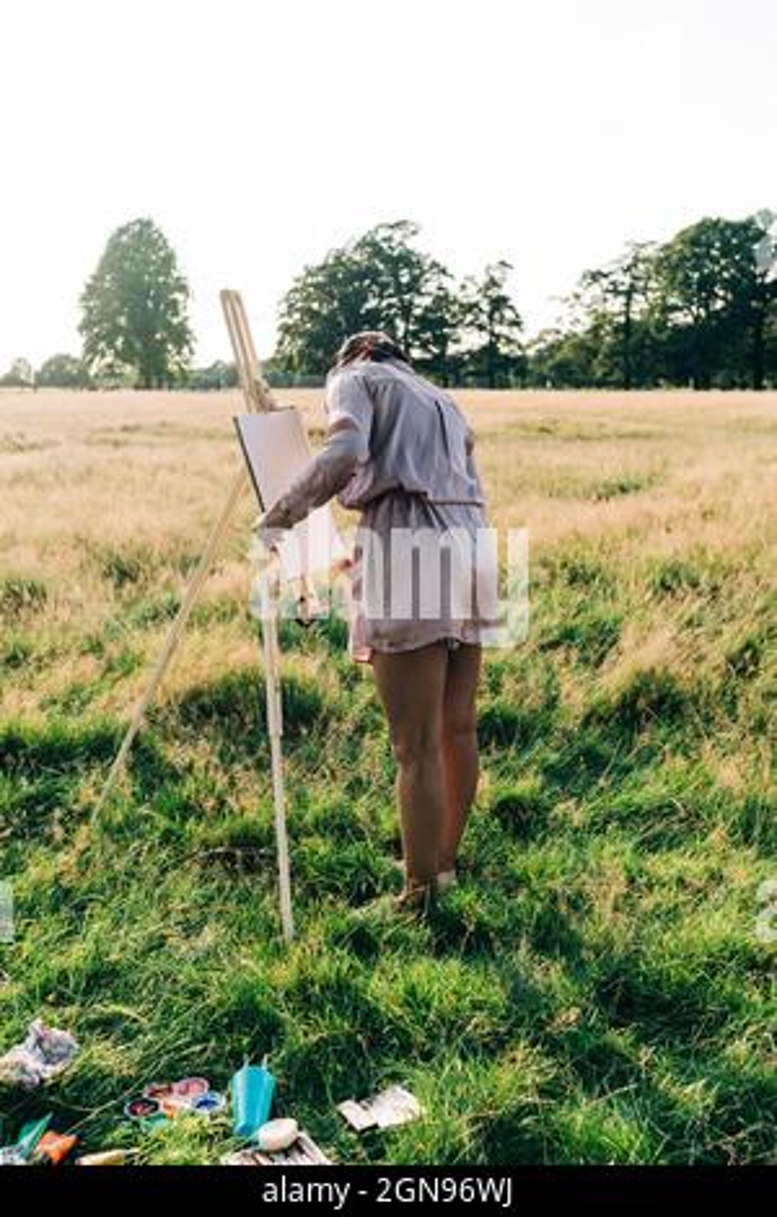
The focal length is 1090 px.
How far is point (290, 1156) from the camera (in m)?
2.83
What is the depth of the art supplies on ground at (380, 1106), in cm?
298.8
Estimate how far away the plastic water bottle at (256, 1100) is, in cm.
298.8
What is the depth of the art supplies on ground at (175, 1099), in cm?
304.7
